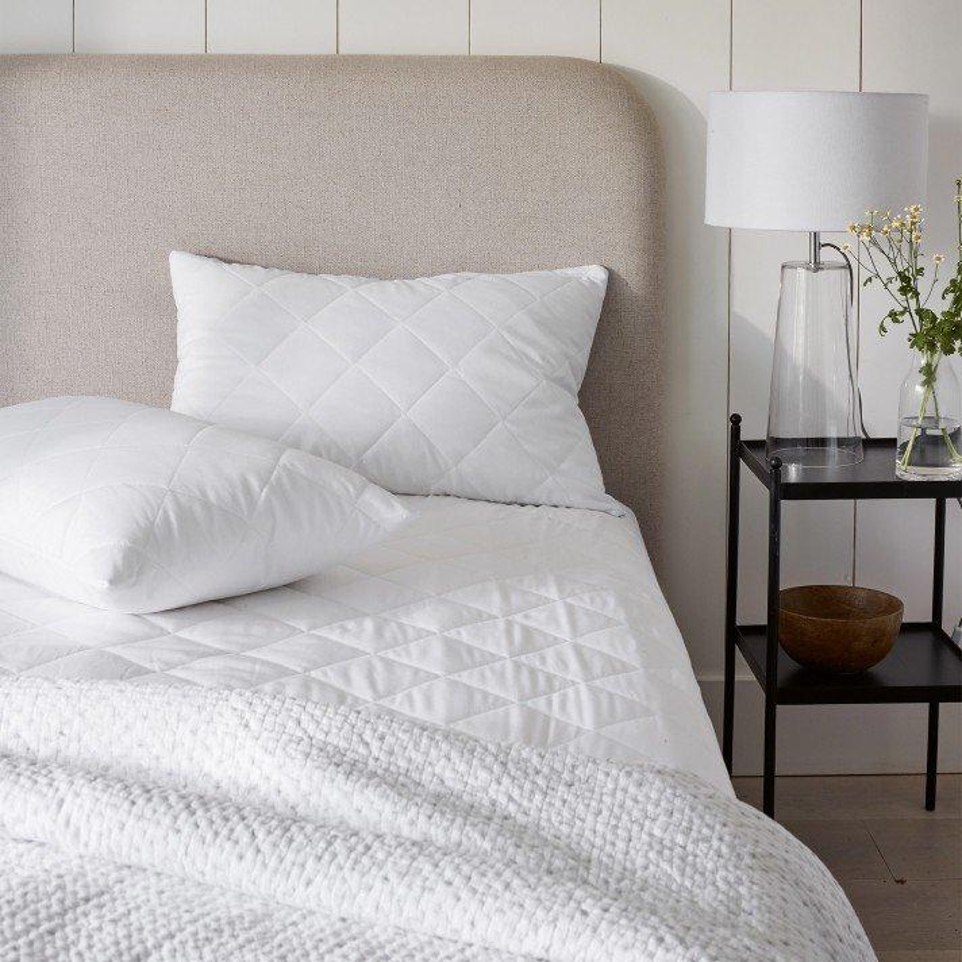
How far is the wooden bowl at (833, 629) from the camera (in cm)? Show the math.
Edge pixels: (778, 628), (901, 628)
True size ≈ 18.8 cm
Apparent size = 901 - 778 = 123 px
Focal length ≈ 2600 px
Depth = focal length · true size / apparent size = 2600 · 18.8 / 123 = 397.4 cm
